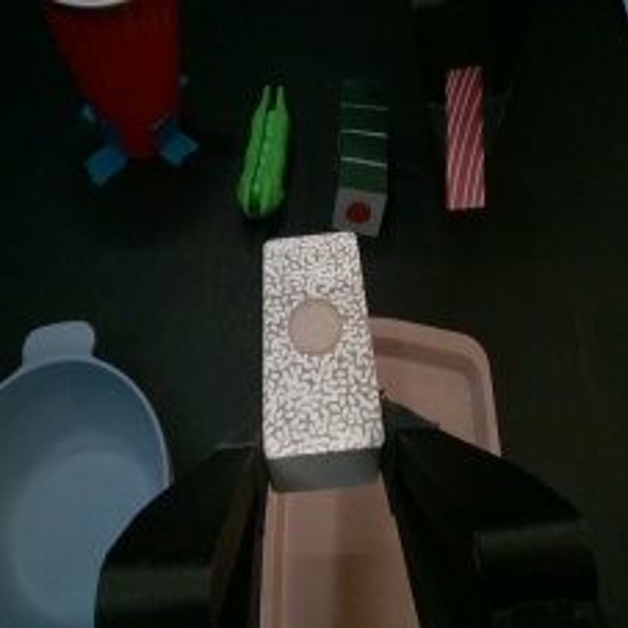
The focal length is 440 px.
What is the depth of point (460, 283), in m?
0.338
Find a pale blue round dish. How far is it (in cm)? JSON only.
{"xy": [53, 513], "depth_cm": 26.4}
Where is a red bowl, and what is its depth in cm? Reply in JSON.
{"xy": [123, 56], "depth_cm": 28.1}
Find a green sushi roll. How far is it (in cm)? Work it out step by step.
Location: (266, 145)
Edge pixels: (258, 218), (271, 86)
Apparent size = √((271 - 258)² + (218 - 86)²) = 133 px
Real size ≈ 10.0 cm
Depth = focal length · real size / apparent size = 440 · 10.0 / 133 = 33.1 cm
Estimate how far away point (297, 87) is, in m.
0.396
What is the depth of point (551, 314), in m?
0.334
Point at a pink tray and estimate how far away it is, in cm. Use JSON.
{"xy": [355, 587], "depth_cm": 26.5}
